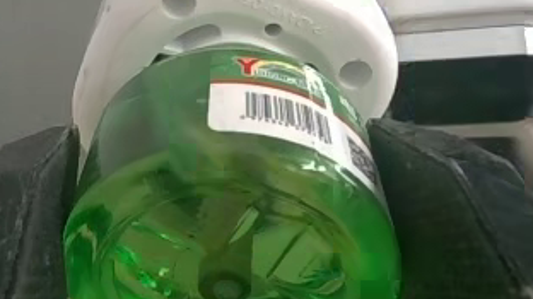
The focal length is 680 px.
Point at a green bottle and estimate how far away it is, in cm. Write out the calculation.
Position in the image: (231, 246)
Edges: (70, 216), (386, 216)
Span in pixels = 386 - 70 = 316 px
True span ≈ 3.9 cm
Distance from the camera = focal length * true span / span in pixels = 680 * 3.9 / 316 = 8.4 cm
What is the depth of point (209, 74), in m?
0.089
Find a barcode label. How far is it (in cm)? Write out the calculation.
Position in the image: (265, 106)
Edges: (244, 99), (331, 127)
Span in pixels = sqrt((331 - 244)^2 + (127 - 99)^2) = 91 px
True span ≈ 1.1 cm
Distance from the camera = focal length * true span / span in pixels = 680 * 1.1 / 91 = 8.2 cm
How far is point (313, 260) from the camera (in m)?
0.083
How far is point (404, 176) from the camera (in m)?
0.085
